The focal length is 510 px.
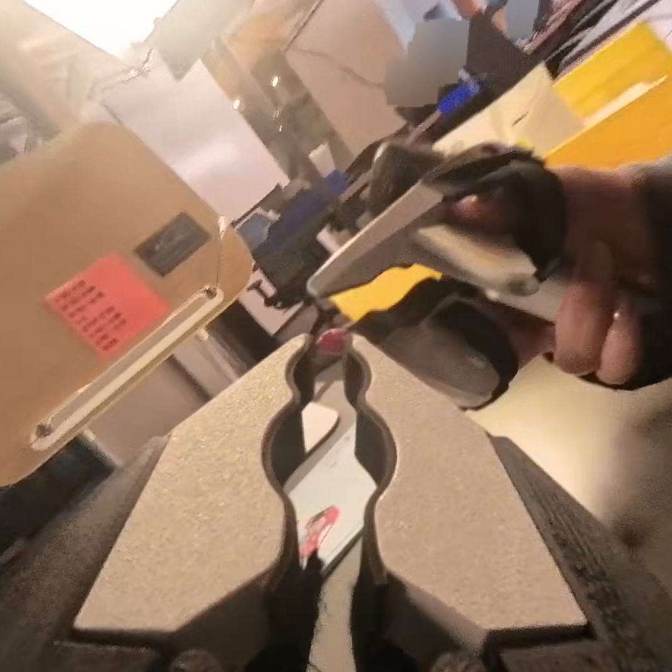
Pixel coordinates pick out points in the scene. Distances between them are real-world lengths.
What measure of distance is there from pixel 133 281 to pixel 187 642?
48.5 centimetres

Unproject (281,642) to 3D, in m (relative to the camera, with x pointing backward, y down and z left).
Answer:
(-0.248, 0.161, 0.028)

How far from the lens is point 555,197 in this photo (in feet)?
0.659

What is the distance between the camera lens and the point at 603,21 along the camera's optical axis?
1.831m

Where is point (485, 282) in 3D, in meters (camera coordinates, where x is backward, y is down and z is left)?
(-0.176, -0.016, -0.051)

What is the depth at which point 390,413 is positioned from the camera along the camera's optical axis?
3.97 inches

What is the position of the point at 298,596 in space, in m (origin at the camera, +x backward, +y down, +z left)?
(-0.284, 0.156, 0.021)

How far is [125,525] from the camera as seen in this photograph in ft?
0.244

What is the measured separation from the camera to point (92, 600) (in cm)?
6.3

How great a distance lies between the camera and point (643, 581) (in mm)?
67

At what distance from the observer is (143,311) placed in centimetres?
49.4

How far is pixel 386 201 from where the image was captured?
11.99 inches

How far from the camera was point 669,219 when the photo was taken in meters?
0.213
